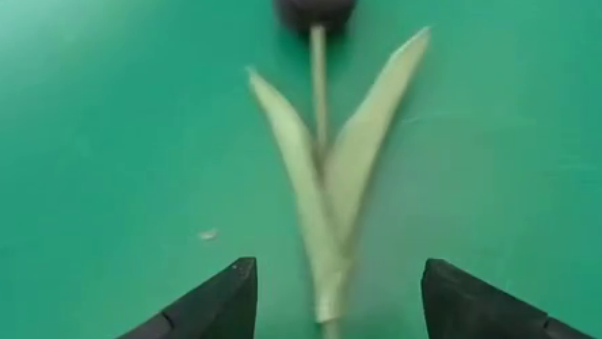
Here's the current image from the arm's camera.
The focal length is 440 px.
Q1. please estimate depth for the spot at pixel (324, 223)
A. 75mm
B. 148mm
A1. B.

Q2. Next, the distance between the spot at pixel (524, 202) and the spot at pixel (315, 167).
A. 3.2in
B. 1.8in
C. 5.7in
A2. A.

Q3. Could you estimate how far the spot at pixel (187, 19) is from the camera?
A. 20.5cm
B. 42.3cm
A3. A.

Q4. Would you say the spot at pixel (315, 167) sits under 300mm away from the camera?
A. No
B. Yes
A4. B.

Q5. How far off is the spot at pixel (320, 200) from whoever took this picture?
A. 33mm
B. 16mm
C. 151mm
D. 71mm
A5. C.

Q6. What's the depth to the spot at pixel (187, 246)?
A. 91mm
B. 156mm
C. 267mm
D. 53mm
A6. B.

